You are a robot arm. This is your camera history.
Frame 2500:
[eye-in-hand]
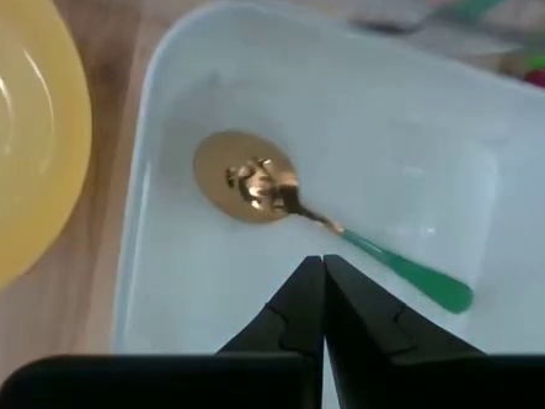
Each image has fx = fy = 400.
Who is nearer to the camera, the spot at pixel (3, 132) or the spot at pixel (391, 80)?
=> spot at pixel (3, 132)
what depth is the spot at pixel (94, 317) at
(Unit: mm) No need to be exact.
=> 165
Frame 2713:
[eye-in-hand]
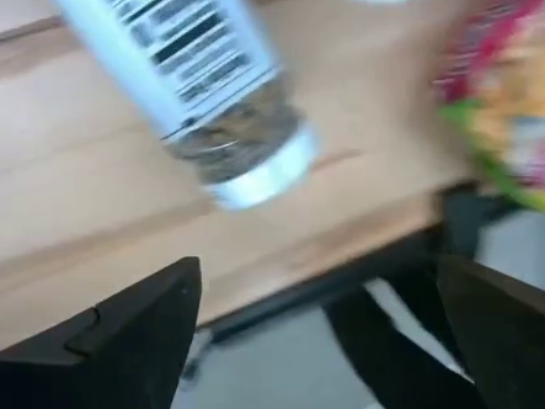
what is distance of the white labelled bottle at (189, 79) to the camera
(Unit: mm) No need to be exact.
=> 109
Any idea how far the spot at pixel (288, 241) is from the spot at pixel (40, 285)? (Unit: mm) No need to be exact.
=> 108
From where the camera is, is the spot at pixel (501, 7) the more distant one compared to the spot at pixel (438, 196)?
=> No
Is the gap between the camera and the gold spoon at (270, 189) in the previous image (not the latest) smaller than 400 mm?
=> Yes
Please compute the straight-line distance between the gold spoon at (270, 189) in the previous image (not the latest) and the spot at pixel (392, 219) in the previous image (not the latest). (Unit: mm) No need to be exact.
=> 65
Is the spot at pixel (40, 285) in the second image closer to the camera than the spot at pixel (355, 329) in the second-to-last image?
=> No
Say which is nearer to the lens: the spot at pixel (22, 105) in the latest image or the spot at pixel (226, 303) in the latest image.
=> spot at pixel (22, 105) in the latest image
